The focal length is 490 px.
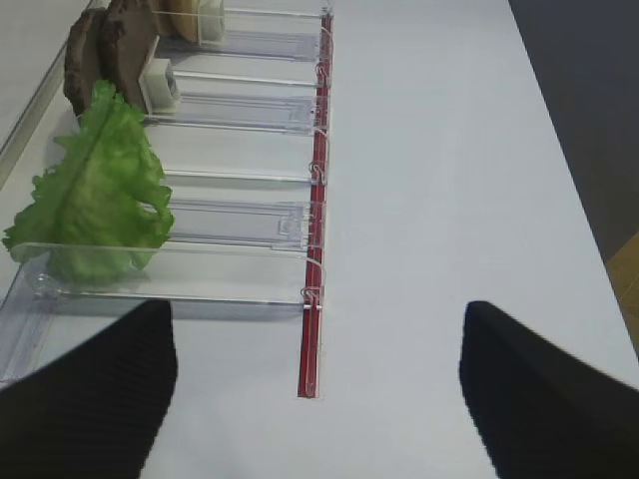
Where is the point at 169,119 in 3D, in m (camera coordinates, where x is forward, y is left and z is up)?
(0.409, 0.128, 0.088)

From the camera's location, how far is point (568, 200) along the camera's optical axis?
15.08 inches

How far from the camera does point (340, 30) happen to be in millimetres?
504

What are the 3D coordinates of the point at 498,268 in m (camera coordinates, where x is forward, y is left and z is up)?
(0.340, -0.123, -0.031)

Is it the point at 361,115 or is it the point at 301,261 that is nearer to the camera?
the point at 301,261

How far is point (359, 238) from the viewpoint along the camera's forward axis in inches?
13.75

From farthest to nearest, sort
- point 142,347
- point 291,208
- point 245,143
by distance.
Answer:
1. point 245,143
2. point 291,208
3. point 142,347

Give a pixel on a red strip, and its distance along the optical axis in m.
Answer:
[315, 300], 0.316 m

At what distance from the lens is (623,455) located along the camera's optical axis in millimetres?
61

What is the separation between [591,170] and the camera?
0.804 metres

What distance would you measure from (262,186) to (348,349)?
0.471ft

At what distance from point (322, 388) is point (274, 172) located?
17.2cm

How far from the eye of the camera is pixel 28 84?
0.420m

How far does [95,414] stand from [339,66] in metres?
0.431

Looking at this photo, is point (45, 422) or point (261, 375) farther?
point (261, 375)

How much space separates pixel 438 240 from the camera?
35.1cm

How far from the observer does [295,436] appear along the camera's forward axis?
0.875 ft

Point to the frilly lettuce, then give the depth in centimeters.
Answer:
(95, 191), 28.6 centimeters

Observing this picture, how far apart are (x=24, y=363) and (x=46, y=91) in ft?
0.805
